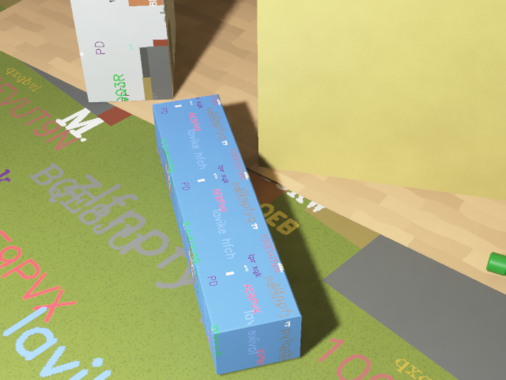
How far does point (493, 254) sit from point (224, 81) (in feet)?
0.796

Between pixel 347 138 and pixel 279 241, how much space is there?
0.076m

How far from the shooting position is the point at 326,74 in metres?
0.472

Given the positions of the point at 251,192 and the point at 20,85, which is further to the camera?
the point at 20,85

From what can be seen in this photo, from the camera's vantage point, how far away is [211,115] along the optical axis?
0.514 meters

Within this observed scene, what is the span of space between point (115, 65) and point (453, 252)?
0.260 m

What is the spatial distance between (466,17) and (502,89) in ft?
0.162

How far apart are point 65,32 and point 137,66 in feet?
0.395

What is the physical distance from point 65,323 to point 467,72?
10.19 inches

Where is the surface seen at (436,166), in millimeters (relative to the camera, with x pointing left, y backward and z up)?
(-112, -499, 14)

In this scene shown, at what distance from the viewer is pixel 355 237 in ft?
1.593

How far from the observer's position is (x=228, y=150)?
1.605ft

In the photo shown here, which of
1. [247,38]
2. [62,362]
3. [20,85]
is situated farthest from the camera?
[247,38]

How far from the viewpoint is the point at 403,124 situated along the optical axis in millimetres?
484

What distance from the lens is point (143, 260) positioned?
0.474 m

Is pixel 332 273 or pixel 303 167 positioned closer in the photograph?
pixel 332 273

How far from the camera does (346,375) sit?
414 mm

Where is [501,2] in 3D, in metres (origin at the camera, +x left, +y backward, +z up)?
(-0.128, -0.419, 0.096)

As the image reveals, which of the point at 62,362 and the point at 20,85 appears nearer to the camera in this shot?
the point at 62,362

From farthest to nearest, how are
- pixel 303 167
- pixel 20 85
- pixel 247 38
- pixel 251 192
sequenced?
pixel 247 38 → pixel 20 85 → pixel 303 167 → pixel 251 192

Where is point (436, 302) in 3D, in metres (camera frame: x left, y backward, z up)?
(-0.101, -0.448, -0.062)

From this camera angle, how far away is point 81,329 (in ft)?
1.435

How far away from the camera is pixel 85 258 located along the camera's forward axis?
47.5 centimetres
